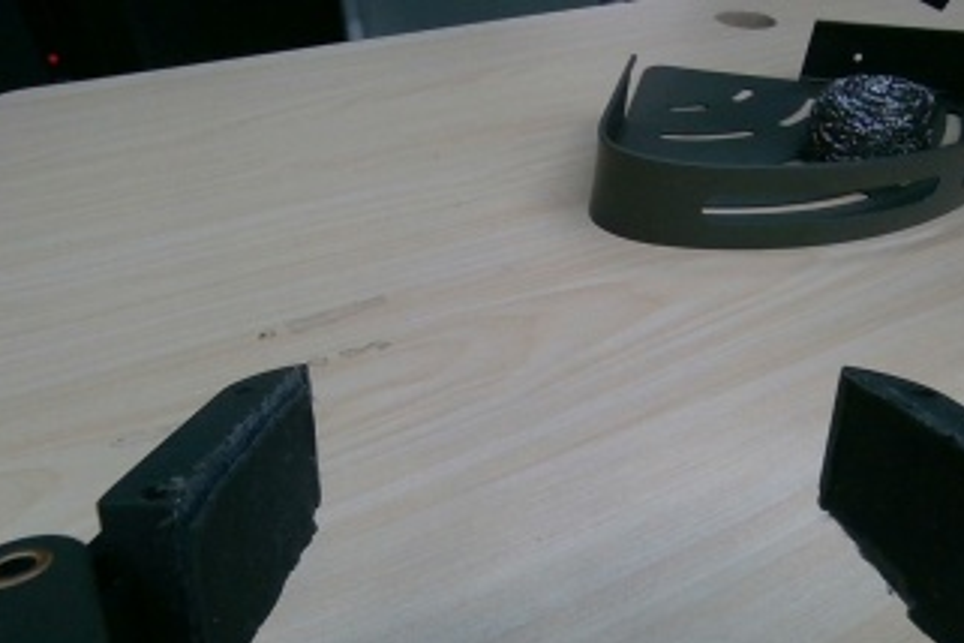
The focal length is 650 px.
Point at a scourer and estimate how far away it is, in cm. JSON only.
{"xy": [875, 118], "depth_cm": 31.5}
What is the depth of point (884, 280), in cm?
27.7
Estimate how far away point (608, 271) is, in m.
0.281
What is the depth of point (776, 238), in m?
0.290
